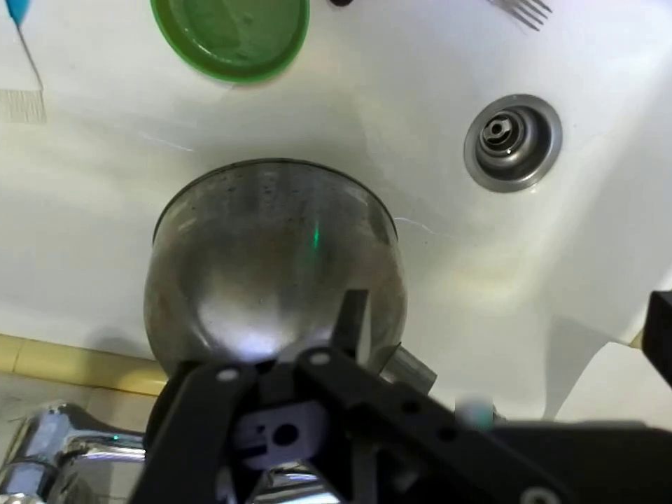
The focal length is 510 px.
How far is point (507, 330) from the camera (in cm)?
61.9
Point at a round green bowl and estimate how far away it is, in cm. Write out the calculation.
Position in the image: (235, 37)
Opposite edges: (167, 41), (302, 41)
Span in the image = 302 - 167 = 135 px
Physical span ~ 11.4 cm
Distance = focal length * physical span / span in the image = 510 * 11.4 / 135 = 43.1 cm
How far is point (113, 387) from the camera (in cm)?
41.9
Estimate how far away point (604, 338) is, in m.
0.518
